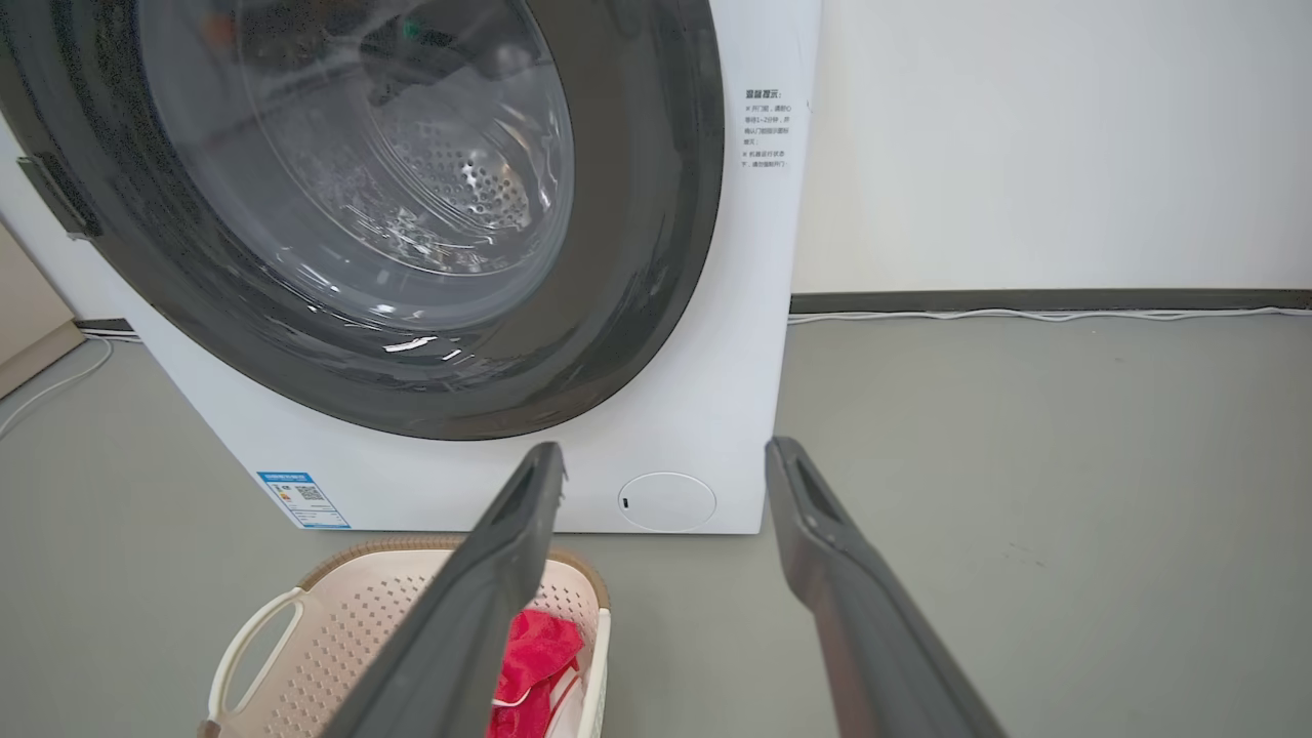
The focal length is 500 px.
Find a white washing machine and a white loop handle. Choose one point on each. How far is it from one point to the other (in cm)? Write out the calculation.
White washing machine: at (435, 206), depth ~ 40.1 cm
White loop handle: at (293, 592), depth ~ 43.7 cm
Difference in the image plane ~ 36.0 cm
Depth difference = 43.7 - 40.1 = 3.6 cm
Distance = sqrt(difference in the image plane**2 + depth difference**2) = sqrt(36.0**2 + 3.6**2) = 36.2 cm
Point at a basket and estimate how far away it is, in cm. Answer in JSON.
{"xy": [353, 598], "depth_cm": 47.5}
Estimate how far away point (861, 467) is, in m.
0.666
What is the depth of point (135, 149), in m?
0.334
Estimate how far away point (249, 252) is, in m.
0.391
